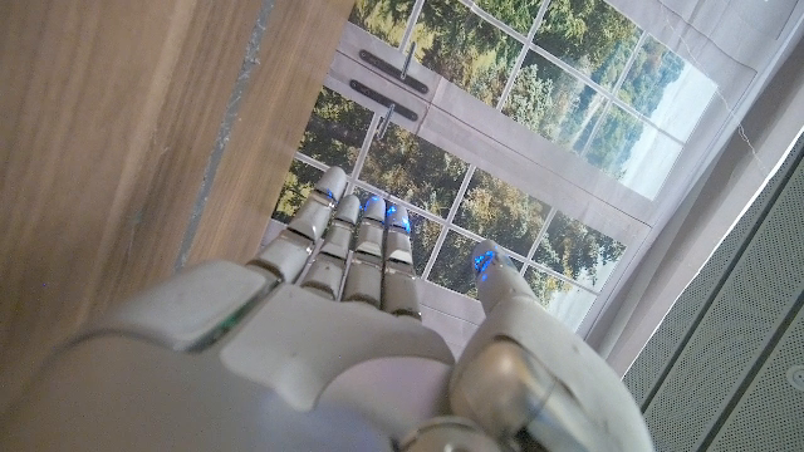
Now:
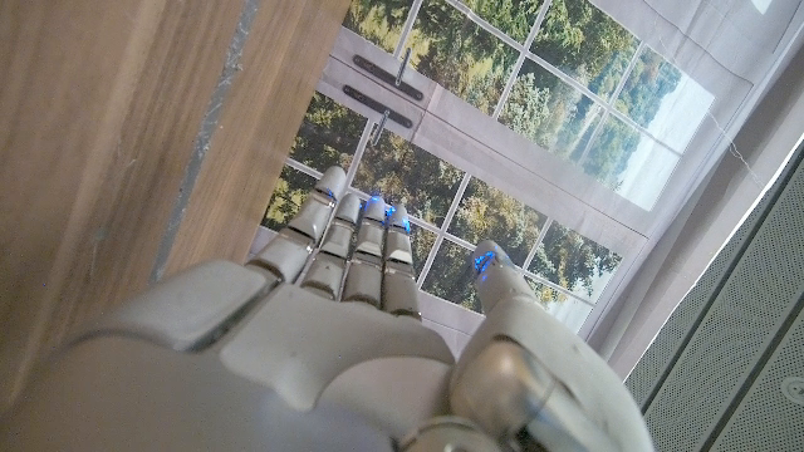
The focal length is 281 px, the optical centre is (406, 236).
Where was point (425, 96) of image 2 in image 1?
[430, 89]
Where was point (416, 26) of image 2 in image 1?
[420, 20]
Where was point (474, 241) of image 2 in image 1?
[479, 232]
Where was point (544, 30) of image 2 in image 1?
[547, 22]
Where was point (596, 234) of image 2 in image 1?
[599, 223]
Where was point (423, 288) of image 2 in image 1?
[430, 278]
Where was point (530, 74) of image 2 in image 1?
[534, 66]
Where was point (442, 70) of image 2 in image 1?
[447, 63]
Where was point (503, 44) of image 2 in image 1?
[506, 36]
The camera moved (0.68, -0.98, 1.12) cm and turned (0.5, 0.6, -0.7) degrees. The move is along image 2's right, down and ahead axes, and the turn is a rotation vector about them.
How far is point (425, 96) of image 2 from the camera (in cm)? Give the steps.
In image 1: (430, 89)
Lens distortion: small, but non-square pixels can throw off triangulation
Depth ≈ 47.4 cm
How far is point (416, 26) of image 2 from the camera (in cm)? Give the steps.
In image 1: (420, 20)
Lens distortion: small, but non-square pixels can throw off triangulation
Depth ≈ 45.0 cm
